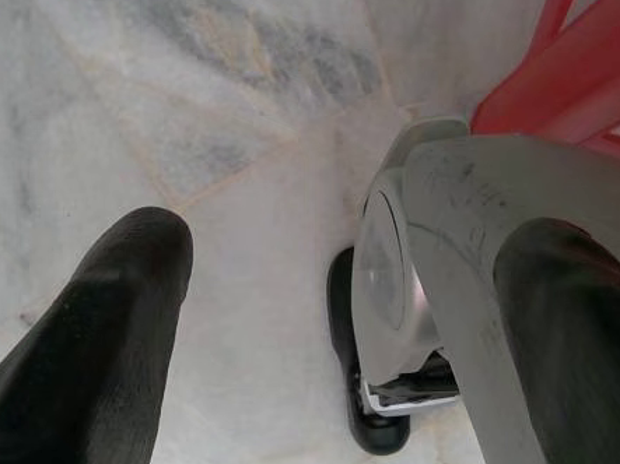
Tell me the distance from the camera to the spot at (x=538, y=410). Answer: 0.082 meters.
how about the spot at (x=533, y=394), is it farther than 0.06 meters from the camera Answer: Yes.
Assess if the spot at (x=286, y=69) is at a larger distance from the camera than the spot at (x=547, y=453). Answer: Yes.
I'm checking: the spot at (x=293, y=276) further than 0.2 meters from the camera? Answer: Yes.
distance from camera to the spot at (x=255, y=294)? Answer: 0.580 meters.
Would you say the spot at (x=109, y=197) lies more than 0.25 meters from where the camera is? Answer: Yes.
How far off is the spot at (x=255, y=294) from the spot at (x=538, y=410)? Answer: 0.507 meters.
